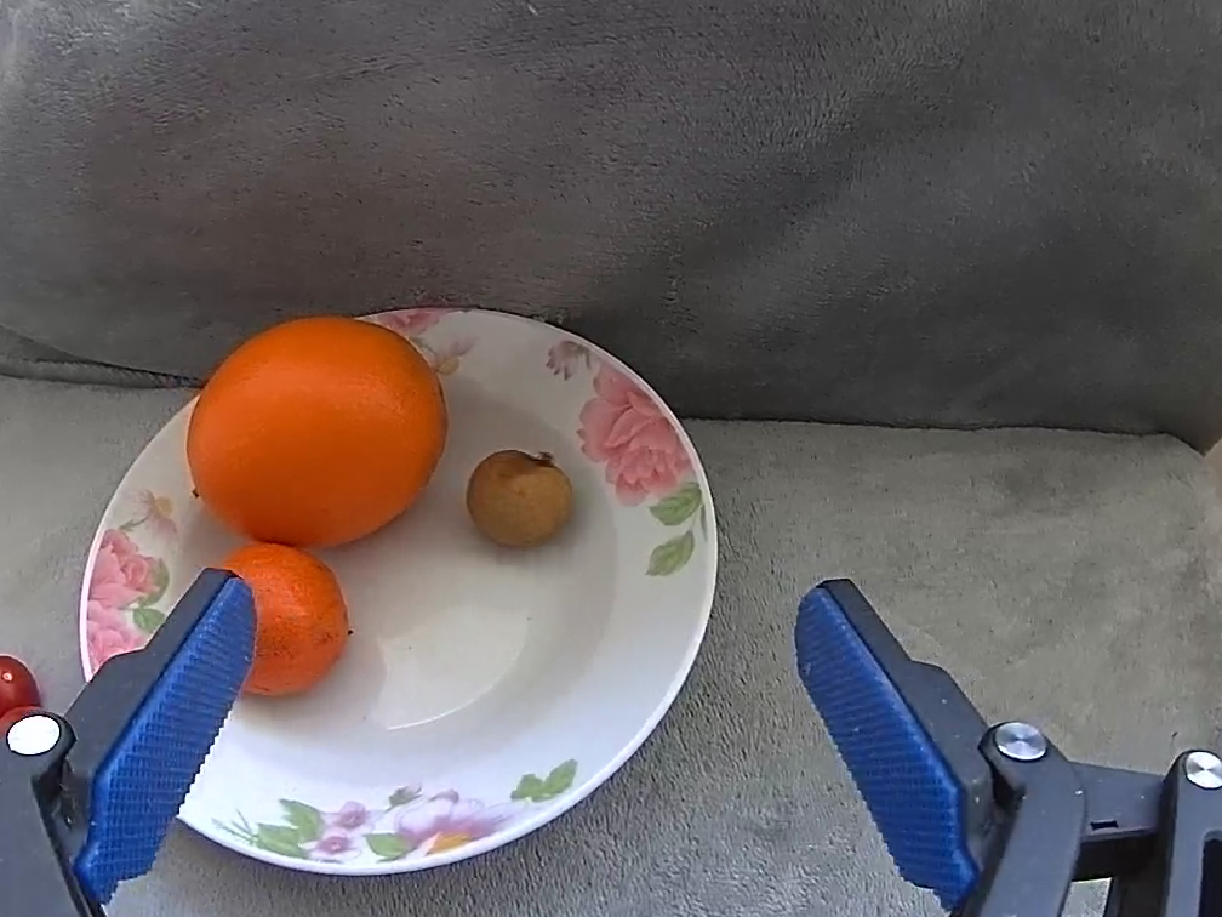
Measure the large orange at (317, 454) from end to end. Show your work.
Real span ~ 6.3 cm
Edge pixels: (317, 317), (317, 546)
Span in pixels = 546 - 317 = 229 px
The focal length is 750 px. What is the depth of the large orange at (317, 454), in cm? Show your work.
Distance = focal length * real span / span in pixels = 750 * 6.3 / 229 = 20.6 cm
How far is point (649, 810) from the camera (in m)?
0.159
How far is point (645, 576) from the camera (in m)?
0.183
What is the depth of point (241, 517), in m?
0.196
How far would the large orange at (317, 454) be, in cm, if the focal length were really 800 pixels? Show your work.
Distance = focal length * real span / span in pixels = 800 * 6.3 / 229 = 22.0 cm
